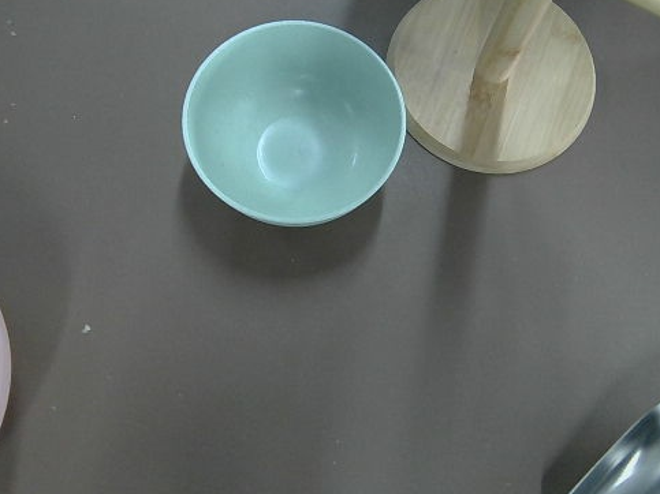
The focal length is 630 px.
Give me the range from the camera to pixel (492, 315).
Roughly 40.8 cm from the viewpoint.

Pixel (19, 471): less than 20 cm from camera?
No

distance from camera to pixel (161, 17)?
45.6 cm from the camera.

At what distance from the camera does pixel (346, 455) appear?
38.6 cm from the camera.

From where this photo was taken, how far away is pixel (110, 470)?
Looks like 38.1 cm.

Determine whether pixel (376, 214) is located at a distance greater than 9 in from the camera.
Yes

